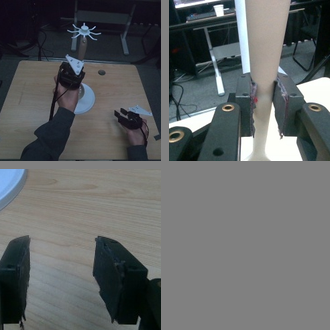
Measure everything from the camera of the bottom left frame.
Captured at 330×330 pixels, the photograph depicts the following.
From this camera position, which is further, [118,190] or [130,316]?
[118,190]

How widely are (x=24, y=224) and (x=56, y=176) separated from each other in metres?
0.092

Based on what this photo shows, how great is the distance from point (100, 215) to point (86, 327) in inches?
4.50

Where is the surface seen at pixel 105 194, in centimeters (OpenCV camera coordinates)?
(2.7, -6.2, 23.1)

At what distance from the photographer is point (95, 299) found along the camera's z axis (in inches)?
6.09

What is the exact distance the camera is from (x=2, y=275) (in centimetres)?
7.0

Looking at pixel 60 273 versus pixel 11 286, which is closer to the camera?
pixel 11 286

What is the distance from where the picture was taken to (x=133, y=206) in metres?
0.219

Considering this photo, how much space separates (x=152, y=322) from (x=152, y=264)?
110mm

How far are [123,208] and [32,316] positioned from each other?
143mm

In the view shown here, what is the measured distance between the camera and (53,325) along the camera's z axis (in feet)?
0.464

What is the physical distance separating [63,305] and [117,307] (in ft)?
0.248

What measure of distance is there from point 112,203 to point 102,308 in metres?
0.118

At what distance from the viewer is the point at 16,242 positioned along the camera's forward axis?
0.306ft

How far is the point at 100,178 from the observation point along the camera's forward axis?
0.251 metres

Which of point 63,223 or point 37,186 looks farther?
point 37,186

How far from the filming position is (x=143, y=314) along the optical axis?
78 mm

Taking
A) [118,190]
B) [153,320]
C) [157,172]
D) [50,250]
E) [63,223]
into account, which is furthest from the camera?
[157,172]

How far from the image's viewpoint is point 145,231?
0.198m

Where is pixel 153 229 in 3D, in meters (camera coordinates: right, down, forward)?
(0.067, -0.018, 0.200)

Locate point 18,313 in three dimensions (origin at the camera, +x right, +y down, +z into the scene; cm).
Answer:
(-2.5, 2.6, 7.7)

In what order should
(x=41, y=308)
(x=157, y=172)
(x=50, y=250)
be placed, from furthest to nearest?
(x=157, y=172)
(x=50, y=250)
(x=41, y=308)

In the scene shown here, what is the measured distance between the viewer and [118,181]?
0.247 m
